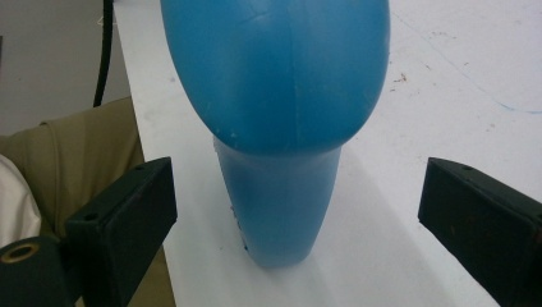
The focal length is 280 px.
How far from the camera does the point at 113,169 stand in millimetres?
408

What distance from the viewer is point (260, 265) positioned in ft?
0.579

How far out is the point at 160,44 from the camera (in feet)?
0.994

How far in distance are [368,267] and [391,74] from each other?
18.7 centimetres

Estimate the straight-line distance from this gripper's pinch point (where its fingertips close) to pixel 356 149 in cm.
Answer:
13.2

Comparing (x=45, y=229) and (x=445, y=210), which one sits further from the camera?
(x=45, y=229)

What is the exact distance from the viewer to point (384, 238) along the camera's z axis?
19.0cm

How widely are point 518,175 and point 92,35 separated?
183.5 centimetres

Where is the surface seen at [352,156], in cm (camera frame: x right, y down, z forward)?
(6.6, 0.3, 22.5)

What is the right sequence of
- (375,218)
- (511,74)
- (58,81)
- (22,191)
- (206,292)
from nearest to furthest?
(206,292) → (375,218) → (511,74) → (22,191) → (58,81)

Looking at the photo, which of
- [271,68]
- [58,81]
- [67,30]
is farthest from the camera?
[67,30]

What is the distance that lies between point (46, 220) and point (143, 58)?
9.50 inches

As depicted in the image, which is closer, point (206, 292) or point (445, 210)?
point (445, 210)

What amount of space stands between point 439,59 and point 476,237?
26.9 cm

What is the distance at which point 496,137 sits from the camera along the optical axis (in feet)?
0.766

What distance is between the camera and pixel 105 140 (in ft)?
1.353

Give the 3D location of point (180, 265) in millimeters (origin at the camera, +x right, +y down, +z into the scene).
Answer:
(-59, 74, 182)

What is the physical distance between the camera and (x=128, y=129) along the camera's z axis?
42.8 cm

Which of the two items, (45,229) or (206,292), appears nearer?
(206,292)

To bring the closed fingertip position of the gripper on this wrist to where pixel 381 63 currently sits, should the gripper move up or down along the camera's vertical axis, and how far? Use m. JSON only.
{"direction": "up", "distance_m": 0.025}

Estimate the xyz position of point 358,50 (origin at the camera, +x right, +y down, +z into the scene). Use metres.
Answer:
(0.017, -0.019, 0.052)

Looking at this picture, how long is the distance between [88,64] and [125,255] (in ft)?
5.385

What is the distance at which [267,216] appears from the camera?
0.103 meters

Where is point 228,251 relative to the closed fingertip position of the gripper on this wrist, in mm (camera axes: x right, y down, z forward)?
(-37, 59, 74)

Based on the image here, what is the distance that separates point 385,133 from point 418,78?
0.264ft

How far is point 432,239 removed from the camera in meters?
0.188

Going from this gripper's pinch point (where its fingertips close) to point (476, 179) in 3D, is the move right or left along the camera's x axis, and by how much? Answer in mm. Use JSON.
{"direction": "right", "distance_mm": 50}
